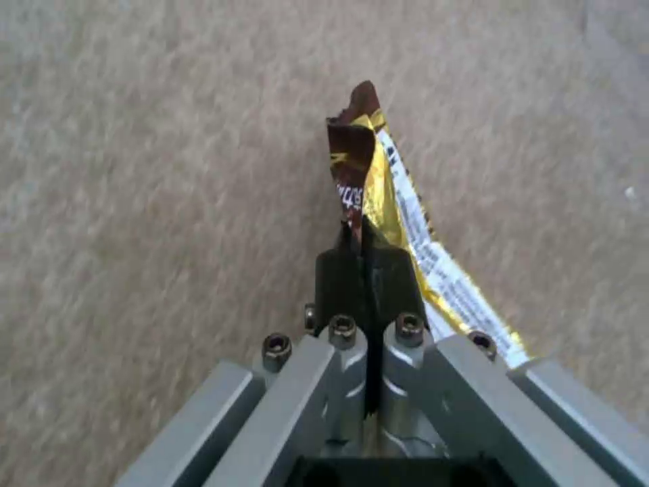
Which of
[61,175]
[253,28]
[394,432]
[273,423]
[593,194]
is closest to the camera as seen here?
[273,423]

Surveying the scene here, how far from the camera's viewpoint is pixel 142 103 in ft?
0.48

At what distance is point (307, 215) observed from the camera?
152 millimetres

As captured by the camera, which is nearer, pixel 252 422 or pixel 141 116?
pixel 252 422

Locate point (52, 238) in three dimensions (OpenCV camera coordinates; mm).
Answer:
(-98, -2, 117)

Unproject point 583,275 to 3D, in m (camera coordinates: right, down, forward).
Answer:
(0.148, 0.014, 0.189)

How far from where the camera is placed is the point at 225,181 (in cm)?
14.5

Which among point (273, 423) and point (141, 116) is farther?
point (141, 116)

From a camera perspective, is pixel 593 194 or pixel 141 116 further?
pixel 593 194

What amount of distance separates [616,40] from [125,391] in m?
0.44

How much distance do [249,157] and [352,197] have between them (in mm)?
54

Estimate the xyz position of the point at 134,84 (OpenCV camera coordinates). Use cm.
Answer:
(-8.5, -5.3, 14.6)

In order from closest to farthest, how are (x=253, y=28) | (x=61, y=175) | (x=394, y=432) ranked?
(x=394, y=432), (x=61, y=175), (x=253, y=28)

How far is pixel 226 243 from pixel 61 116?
0.08m

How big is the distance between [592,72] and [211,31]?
306 millimetres

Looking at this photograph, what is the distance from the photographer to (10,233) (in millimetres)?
114

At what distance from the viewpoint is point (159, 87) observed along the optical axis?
150mm

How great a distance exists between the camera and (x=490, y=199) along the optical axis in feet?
0.61

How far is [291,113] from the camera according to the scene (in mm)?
167

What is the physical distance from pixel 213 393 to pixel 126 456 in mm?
55

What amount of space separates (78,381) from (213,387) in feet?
0.21

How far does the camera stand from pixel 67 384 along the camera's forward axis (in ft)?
0.34

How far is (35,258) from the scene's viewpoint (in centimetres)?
11.4
